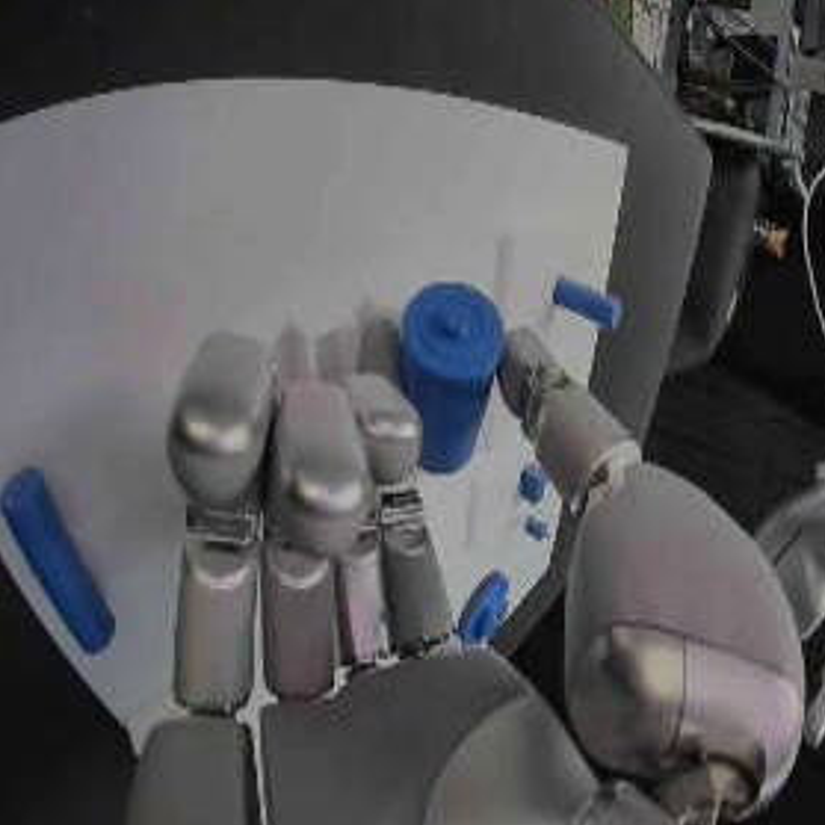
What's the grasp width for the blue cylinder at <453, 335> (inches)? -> 1.3in
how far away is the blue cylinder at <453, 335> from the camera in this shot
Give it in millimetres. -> 140mm
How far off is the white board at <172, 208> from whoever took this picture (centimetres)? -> 8.5cm
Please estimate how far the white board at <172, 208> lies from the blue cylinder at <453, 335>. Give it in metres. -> 0.096m
